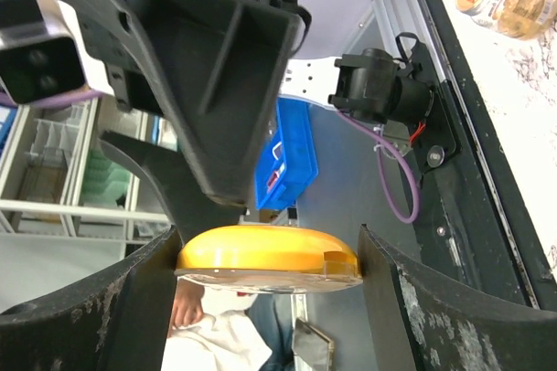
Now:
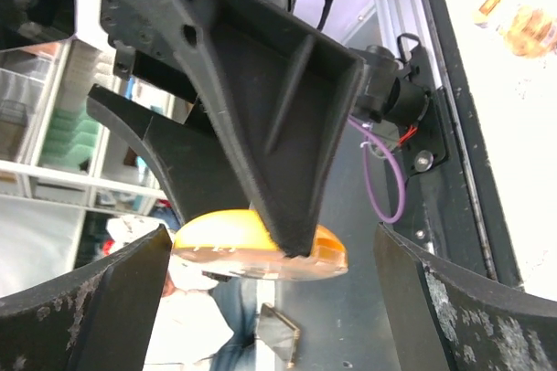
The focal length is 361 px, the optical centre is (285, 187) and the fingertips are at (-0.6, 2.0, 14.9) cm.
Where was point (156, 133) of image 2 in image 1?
[154, 160]
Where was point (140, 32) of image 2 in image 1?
[115, 49]
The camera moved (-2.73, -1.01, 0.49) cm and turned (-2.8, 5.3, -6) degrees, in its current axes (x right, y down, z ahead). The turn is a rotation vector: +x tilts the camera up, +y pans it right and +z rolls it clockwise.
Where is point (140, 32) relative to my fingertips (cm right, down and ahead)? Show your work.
Same point in image 1: (115, 49)
Lens distortion: small
Without the rotation = (115, 49) rotated by (2.8, -5.3, 6) degrees = (86, 1)
Parallax in x = 86 - 140 = -54 px
Pixels from centre = 86 - 285 = -199 px
Depth = (focal length * move right - pixels from centre * move ahead) / parallax = (361 * (-2.73) - (-199) * 0.49) / (-54) = (-985.53 - (-97.51)) / (-54) = -888.02 / (-54) = 16.4 cm
Right of the camera = (x - centre x) * depth / focal length = (140 - 285) * 16.4 / 361 = -6.6 cm
Down from the camera = (y - centre y) * depth / focal length = (32 - 187) * 16.4 / 361 = -7.0 cm
From the fingertips = (right, down, depth) - fingertips = (-6.6, -7.0, 16.4) - (-0.6, 2.0, 14.9) = (-6.0, -9.0, 1.5) cm
Between the fingers? no
